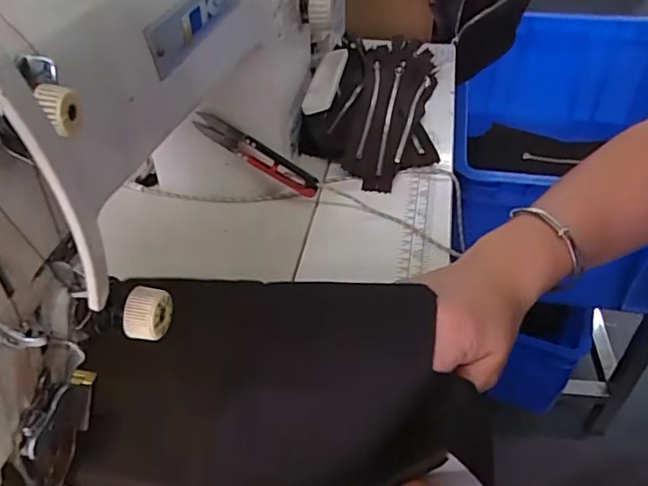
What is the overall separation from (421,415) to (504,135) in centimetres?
66.6

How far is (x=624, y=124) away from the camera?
3.483 feet

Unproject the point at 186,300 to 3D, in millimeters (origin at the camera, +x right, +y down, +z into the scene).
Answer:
(-88, 37, 357)

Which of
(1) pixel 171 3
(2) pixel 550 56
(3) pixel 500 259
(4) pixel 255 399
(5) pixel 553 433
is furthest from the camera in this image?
(5) pixel 553 433

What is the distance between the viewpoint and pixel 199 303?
1.164 feet

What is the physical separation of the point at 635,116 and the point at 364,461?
3.321ft

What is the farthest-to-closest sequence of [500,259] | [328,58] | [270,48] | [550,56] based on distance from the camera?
1. [550,56]
2. [328,58]
3. [270,48]
4. [500,259]

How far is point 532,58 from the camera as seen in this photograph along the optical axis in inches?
36.56

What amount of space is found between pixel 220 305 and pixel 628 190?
0.300m

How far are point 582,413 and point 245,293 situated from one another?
3.126 ft

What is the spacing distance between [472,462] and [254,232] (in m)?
0.251

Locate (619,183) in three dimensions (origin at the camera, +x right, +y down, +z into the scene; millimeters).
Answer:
(212, -42, 401)

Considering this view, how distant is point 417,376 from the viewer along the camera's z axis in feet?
0.969

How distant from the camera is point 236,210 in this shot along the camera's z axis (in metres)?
0.470

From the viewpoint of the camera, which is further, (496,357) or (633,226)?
(633,226)

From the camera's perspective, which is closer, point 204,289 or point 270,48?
point 204,289

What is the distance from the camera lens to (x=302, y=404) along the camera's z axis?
29.1cm

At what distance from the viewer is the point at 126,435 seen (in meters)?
0.302

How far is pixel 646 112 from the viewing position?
103.6 cm

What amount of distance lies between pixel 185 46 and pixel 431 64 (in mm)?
434

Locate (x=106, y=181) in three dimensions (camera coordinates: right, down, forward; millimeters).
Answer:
(-84, -24, 216)

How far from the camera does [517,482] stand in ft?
1.483
